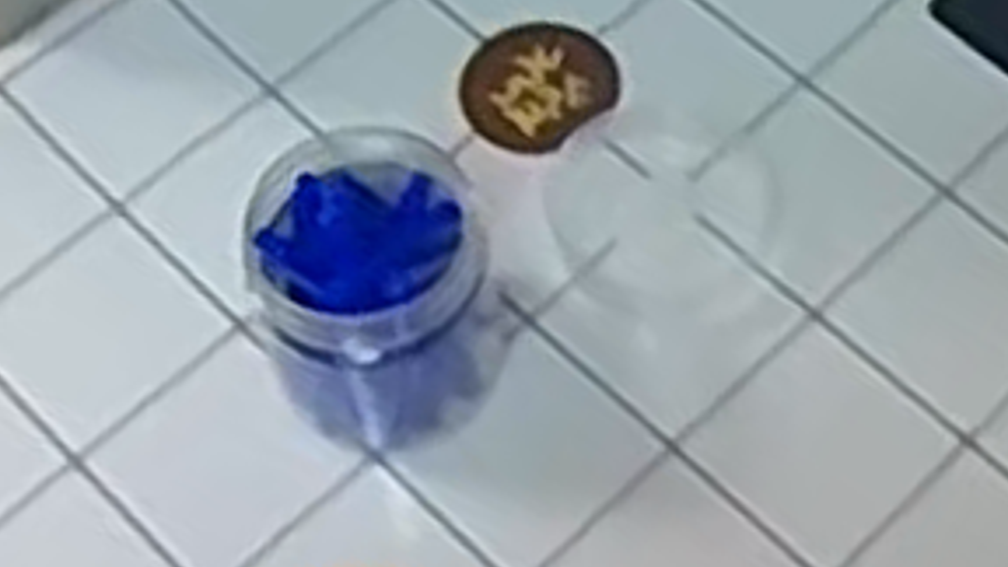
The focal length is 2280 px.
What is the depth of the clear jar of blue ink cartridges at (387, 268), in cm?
50.9
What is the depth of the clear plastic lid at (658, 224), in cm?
55.8
